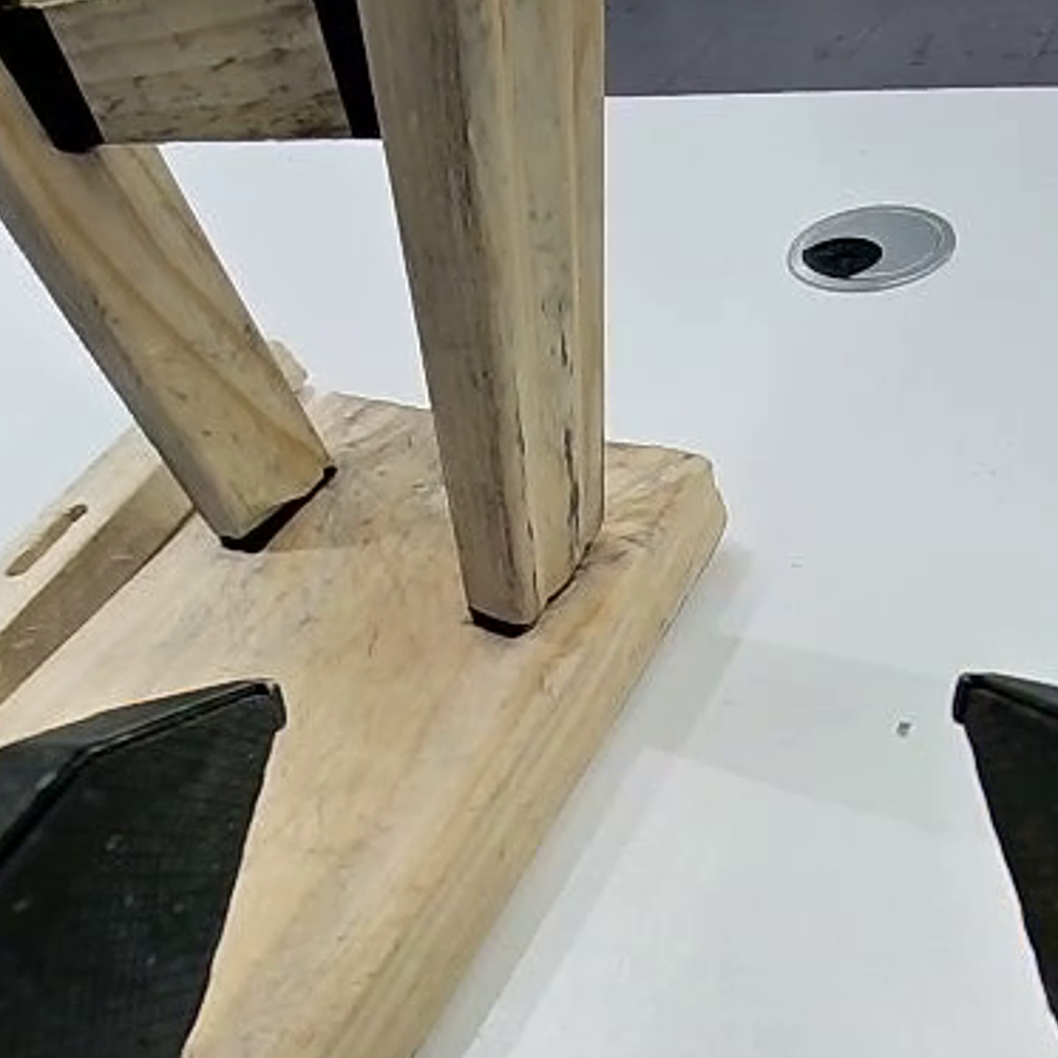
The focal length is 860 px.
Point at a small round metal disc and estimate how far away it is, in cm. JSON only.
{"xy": [863, 248], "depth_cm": 31.0}
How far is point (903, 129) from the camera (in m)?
0.35
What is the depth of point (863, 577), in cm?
21.8
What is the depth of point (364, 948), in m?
0.15
